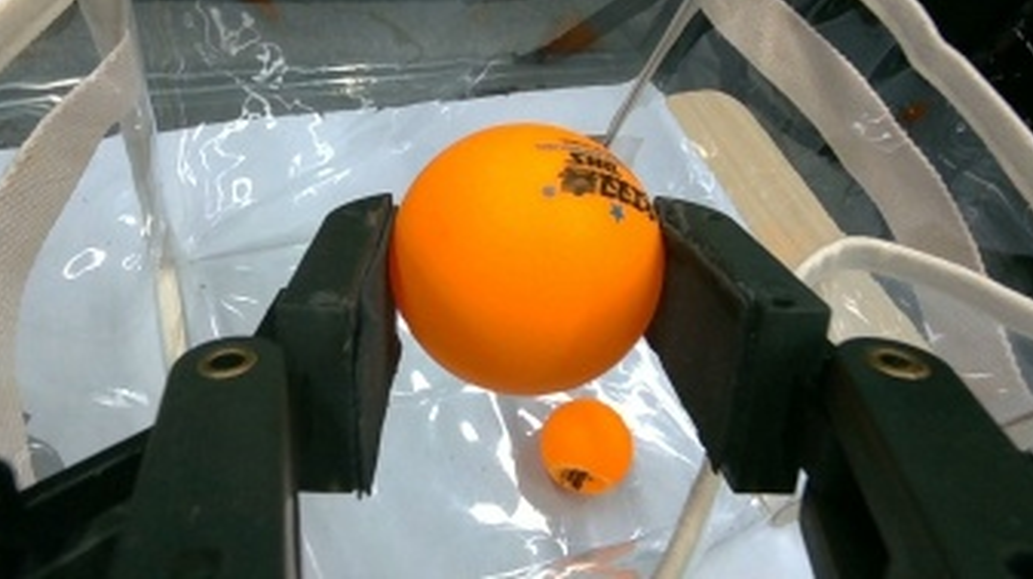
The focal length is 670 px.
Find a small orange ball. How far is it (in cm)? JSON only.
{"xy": [590, 448], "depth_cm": 28.1}
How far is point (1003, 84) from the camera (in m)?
1.538
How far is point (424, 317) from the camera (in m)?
0.088
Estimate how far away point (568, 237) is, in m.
0.081
